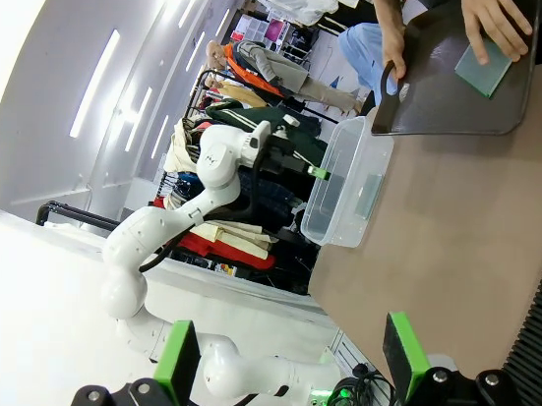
depth check: the spot at (285, 391) beyond the spot at (90, 374)? no
What is the distance between the camera and the spot at (396, 200)? Give it in inches. No need to be exact. 30 in
Which is nearer to us in this shot, the spot at (388, 159) or the spot at (297, 325)? the spot at (388, 159)
Find the depth of the spot at (261, 133). Give it in inches. No need to be exact. 33 in
